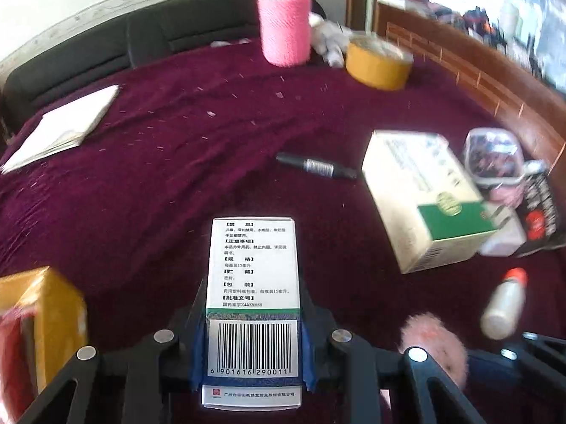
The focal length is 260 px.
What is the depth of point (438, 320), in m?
0.129
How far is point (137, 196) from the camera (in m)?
0.214
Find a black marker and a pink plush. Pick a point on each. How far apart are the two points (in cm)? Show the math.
Black marker: at (327, 169), depth ≈ 20.9 cm
Pink plush: at (423, 330), depth ≈ 12.8 cm
Gap across the image ≈ 12.2 cm
Depth gap = 20.9 - 12.8 = 8.1 cm
Total distance = √(gap across the image² + depth gap²) = √(12.2² + 8.1²) = 14.6 cm
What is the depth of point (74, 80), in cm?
95.0
